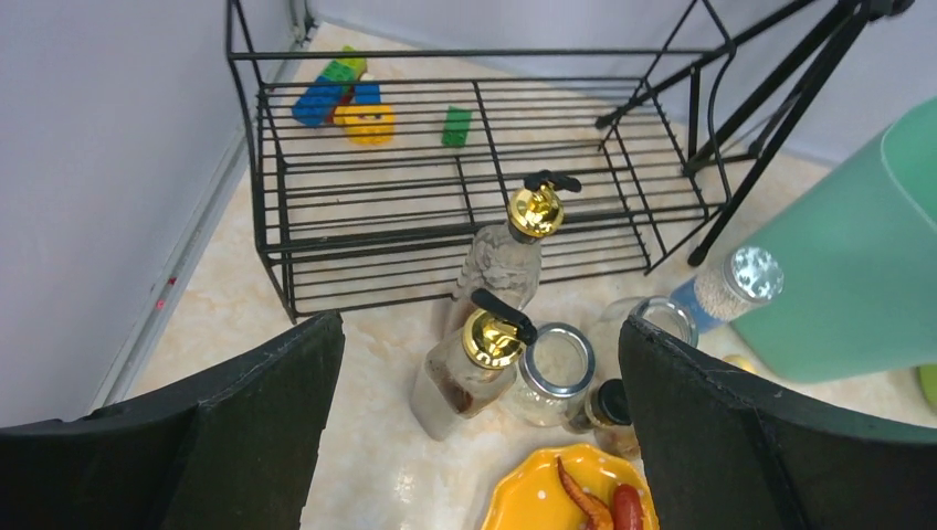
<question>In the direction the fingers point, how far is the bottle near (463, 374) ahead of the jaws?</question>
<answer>In the gripper's forward direction, the gap from the tips to the bottle near (463, 374) measures 5.8 cm.</answer>
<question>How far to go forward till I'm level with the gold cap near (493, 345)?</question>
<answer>Only counting the approach direction, the gold cap near (493, 345) is forward of the fingertip plane by 5.0 cm.</answer>
